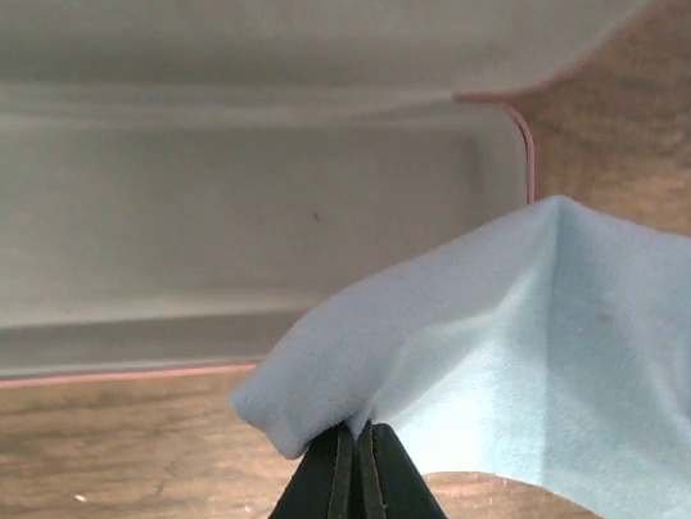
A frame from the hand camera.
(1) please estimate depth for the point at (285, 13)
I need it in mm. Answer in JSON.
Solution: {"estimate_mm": 139}
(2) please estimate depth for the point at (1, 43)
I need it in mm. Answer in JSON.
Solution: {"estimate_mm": 130}
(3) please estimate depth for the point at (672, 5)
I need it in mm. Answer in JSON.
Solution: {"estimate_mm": 152}
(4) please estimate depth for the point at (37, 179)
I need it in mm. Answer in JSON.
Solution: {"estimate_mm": 134}
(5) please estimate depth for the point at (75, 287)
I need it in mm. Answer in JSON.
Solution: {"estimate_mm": 138}
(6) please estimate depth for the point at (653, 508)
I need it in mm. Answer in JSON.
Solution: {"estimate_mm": 94}
